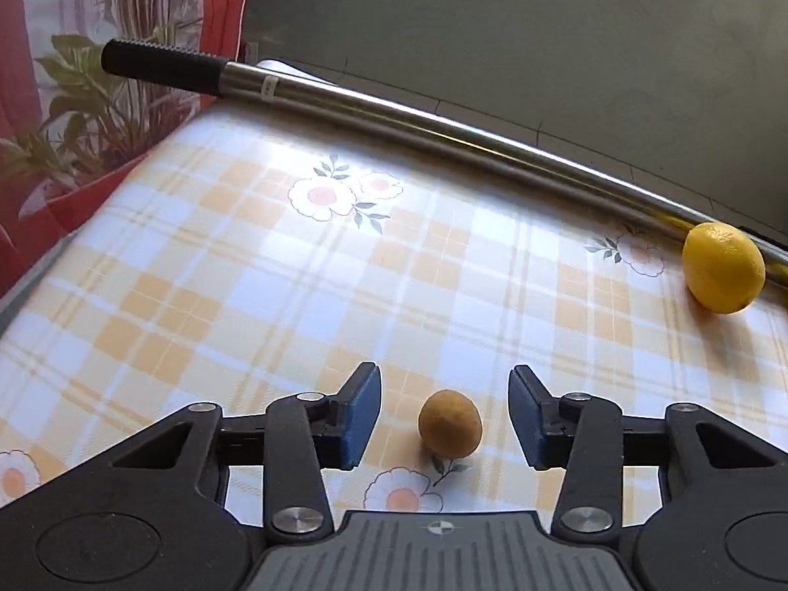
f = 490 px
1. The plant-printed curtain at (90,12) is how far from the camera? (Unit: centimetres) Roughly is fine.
42
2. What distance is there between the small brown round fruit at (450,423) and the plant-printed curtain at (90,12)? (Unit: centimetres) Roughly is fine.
61
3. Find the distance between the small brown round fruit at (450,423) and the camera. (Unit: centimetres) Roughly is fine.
18
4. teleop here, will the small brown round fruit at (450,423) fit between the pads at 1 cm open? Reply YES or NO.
NO
